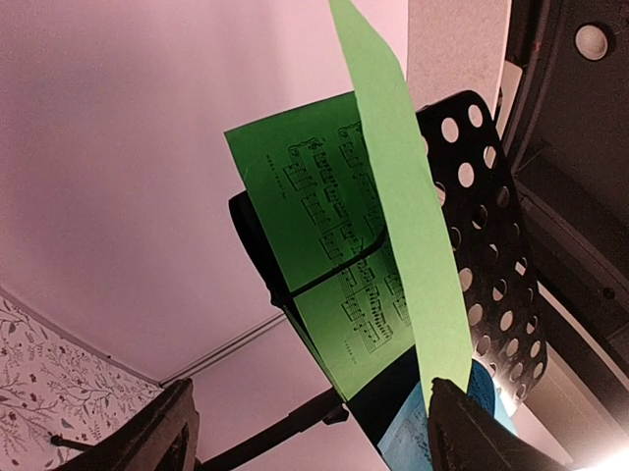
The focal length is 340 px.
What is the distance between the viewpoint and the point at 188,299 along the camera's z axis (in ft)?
2.59

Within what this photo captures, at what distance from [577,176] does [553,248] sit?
0.59 meters

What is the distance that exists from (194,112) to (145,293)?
1.398 feet

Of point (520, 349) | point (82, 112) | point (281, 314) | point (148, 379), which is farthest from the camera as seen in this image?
point (281, 314)

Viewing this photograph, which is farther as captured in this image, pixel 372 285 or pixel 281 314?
pixel 281 314

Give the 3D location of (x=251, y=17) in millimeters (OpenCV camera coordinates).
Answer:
(-91, -324, 431)

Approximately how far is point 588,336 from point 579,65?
175.0cm

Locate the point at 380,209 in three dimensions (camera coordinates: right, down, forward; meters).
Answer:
(0.049, -0.015, 0.234)

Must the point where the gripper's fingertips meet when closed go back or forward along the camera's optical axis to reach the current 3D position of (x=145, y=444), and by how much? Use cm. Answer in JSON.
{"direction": "back", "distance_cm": 3.3}

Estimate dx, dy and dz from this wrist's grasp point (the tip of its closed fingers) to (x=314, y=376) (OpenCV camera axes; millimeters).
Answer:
(8, 409, 901)

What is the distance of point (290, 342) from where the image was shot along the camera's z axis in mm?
1070

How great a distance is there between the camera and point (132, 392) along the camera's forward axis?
72.2cm

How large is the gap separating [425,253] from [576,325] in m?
2.33

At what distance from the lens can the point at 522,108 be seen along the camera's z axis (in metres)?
1.54

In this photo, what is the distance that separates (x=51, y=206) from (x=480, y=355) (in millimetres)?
631

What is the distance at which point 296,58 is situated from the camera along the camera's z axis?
52.5cm

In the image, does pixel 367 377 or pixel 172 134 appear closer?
pixel 367 377

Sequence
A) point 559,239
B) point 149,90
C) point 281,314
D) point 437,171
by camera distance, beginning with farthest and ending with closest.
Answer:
1. point 559,239
2. point 281,314
3. point 149,90
4. point 437,171

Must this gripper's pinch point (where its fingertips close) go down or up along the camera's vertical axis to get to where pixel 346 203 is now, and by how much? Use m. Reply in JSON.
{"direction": "up", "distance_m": 0.070}

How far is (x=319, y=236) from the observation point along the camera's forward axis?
0.22 m

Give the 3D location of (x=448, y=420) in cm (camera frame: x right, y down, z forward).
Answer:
(3.8, 5.2, 7.7)

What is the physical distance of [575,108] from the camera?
1689mm

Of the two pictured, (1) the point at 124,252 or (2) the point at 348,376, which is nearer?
(2) the point at 348,376

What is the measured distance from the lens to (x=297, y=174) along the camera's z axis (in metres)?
0.21

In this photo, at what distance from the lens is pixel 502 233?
300 mm

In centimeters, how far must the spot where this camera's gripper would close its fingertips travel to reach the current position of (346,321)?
13.9

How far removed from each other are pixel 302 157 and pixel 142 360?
35.59 inches
